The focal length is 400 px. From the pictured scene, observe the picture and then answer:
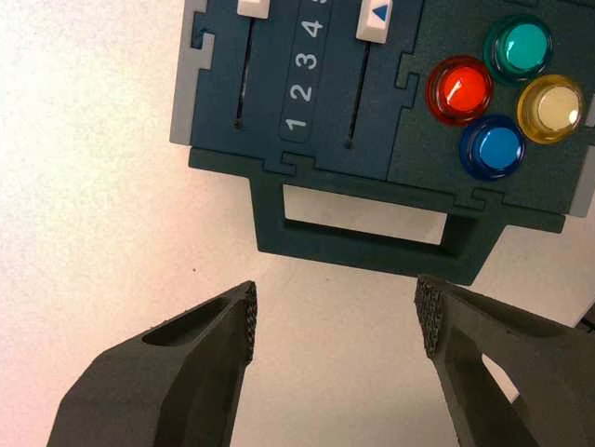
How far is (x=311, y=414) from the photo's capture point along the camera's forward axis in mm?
320

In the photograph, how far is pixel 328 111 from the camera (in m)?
0.197

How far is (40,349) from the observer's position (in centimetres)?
30.1

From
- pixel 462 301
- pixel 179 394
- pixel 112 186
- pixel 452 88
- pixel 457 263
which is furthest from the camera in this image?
pixel 112 186

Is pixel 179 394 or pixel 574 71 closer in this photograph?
pixel 179 394

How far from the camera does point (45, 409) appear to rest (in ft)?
1.022

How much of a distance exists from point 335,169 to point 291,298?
0.130 meters

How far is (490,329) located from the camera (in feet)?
0.307

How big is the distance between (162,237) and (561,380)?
0.261 m

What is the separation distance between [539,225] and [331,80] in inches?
5.18

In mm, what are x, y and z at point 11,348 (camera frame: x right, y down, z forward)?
(-211, 93, 301)

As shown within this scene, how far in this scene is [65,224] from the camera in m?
0.282

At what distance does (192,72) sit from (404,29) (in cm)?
10.3

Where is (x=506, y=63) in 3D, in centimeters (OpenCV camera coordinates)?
(9.8, -7.5, 18.6)

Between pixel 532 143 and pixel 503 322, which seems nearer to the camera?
pixel 503 322

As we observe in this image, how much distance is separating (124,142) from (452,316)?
237mm

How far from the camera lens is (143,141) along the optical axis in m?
0.270

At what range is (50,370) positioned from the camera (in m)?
0.305

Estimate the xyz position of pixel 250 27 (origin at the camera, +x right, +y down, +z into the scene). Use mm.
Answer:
(-22, -92, 190)

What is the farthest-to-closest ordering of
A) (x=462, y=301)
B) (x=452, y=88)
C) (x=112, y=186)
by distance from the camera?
(x=112, y=186) → (x=452, y=88) → (x=462, y=301)

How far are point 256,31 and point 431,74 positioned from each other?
0.086 meters

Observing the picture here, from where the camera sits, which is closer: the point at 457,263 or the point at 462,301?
the point at 462,301

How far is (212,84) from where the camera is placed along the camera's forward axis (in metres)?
0.195
